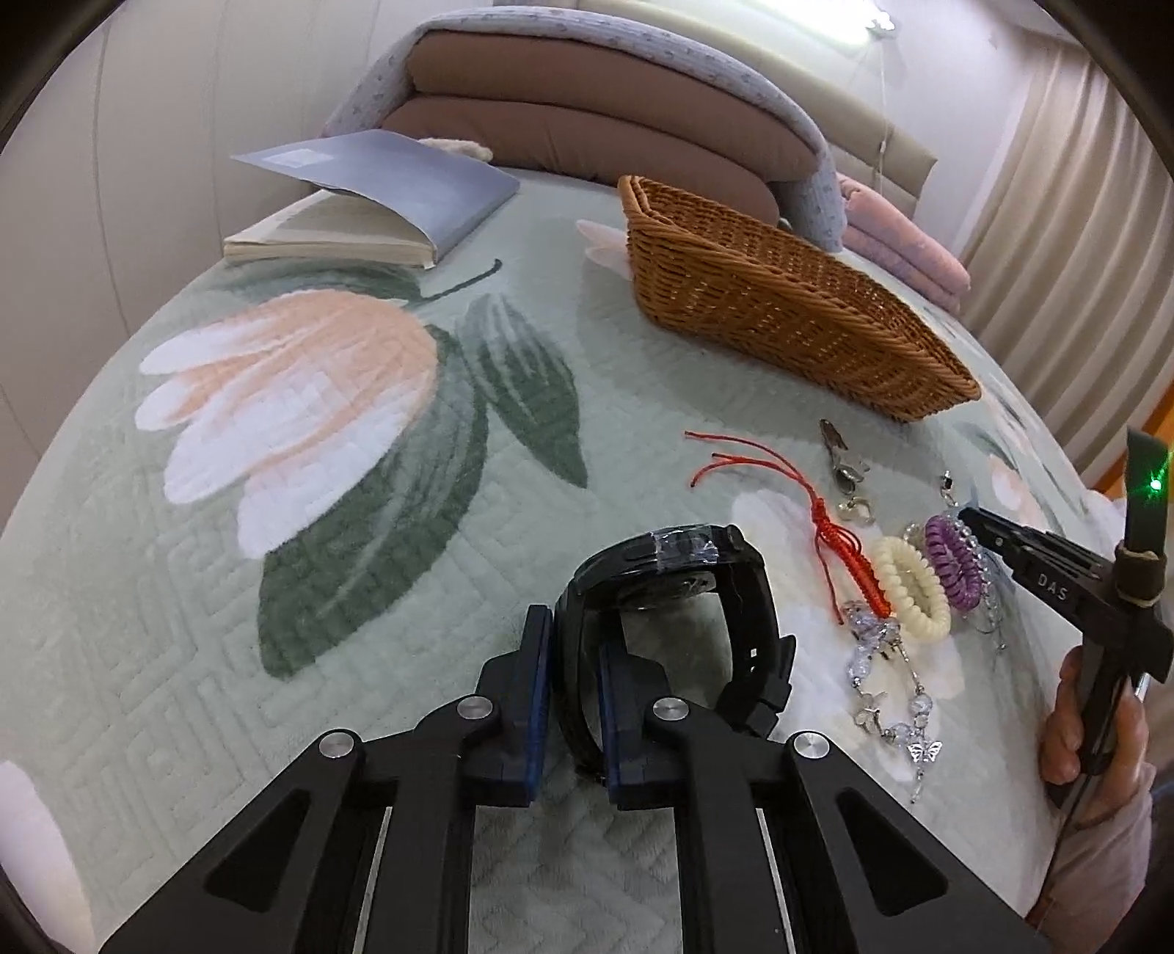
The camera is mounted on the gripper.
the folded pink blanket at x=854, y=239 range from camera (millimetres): 992
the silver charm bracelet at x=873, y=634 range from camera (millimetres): 143
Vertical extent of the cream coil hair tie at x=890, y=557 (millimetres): 18
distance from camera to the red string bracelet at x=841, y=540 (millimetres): 154
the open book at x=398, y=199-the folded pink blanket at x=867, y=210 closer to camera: open book
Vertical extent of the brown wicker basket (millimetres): 67
